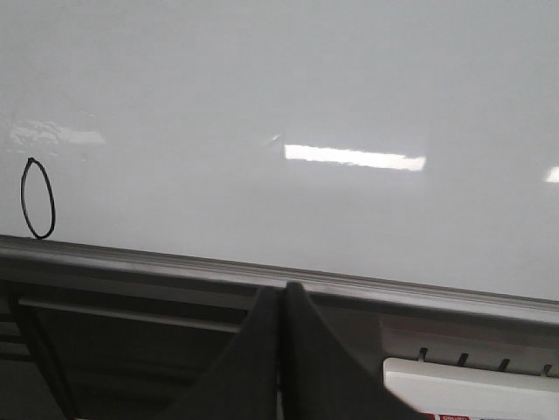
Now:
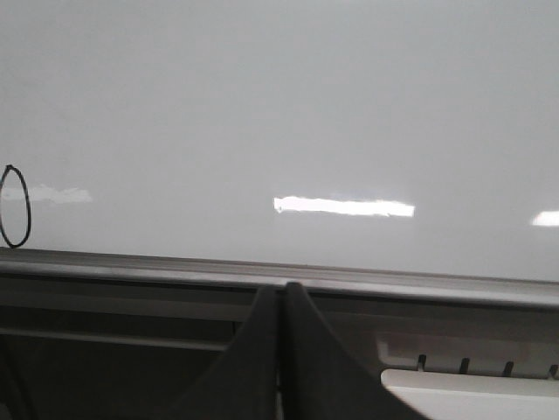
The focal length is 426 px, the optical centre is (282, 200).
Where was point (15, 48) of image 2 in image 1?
[31, 37]
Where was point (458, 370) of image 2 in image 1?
[457, 362]
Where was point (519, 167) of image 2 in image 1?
[537, 190]
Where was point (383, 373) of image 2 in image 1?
[385, 361]
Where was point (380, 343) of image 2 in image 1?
[384, 336]
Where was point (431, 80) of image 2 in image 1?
[456, 96]
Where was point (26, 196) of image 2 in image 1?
[49, 189]
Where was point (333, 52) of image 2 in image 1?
[357, 61]
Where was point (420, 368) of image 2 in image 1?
[421, 359]
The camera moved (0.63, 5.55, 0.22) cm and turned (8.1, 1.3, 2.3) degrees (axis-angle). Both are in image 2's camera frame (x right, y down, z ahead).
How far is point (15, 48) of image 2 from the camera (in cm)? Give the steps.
Match in image 1: (31, 37)
Lens distortion: small
With the camera's turn undone = (31, 37) rotated by (-8.1, -1.3, -2.3) degrees = (23, 111)
Parallax in y = 111 - 48 = 63 px
Pixels from centre = 111 - 200 = -89 px
Depth = (focal length * move down - pixels from centre * move ahead) / parallax = (426 * 5.55 - (-89) * 0.22) / 63 = (2364.3 - (-19.58)) / 63 = 2383.88 / 63 = 37.8 cm
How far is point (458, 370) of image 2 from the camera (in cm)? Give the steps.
Match in image 1: (457, 362)
Lens distortion: small
With the camera's turn undone = (457, 362) rotated by (-8.1, -1.3, -2.3) degrees = (465, 426)
Parallax in y = 426 - 370 = 56 px
Pixels from centre = 426 - 200 = 226 px
Depth = (focal length * move down - pixels from centre * move ahead) / parallax = (426 * 5.55 - 226 * 0.22) / 56 = (2364.3 - 49.72) / 56 = 2314.58 / 56 = 41.3 cm
